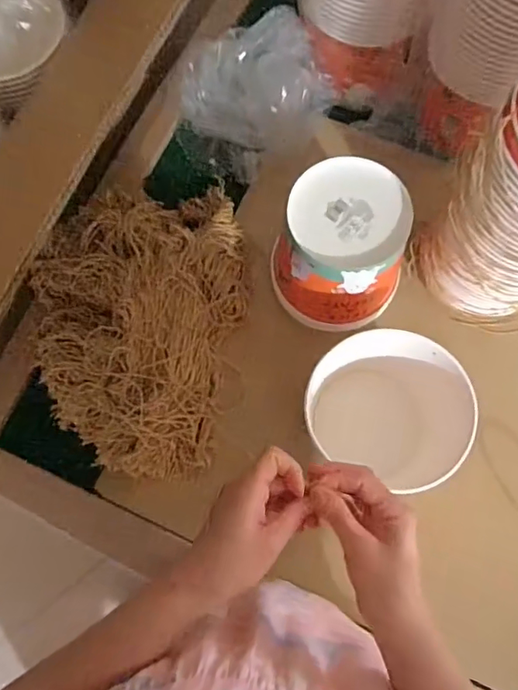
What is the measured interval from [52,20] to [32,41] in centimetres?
3.6

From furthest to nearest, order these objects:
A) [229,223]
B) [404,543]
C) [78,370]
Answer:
[229,223] → [78,370] → [404,543]

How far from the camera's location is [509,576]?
62.8 centimetres

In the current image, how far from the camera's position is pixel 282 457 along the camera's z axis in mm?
410

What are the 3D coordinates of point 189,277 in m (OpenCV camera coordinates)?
(-0.085, -0.083, 0.653)

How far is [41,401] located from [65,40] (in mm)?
457

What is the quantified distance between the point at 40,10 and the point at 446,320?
24.52 inches

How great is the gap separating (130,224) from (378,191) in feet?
1.023

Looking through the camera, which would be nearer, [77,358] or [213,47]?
[77,358]

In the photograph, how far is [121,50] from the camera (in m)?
0.731

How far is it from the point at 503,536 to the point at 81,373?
0.538 metres

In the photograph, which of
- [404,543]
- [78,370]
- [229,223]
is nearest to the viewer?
[404,543]

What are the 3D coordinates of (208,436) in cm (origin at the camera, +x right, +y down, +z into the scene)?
(-6.2, 11.2, 64.9)

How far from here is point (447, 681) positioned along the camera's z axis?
15.01 inches

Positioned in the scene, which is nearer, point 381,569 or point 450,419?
point 381,569

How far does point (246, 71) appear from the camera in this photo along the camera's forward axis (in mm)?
704

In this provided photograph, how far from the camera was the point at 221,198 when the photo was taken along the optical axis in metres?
0.723

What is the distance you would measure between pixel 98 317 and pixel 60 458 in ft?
0.601

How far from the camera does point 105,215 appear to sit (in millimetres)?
692

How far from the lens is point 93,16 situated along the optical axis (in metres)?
0.688

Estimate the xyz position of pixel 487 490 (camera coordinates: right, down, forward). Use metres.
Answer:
(0.279, 0.178, 0.653)

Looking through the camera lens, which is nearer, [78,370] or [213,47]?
[78,370]

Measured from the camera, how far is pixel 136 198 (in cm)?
71.3
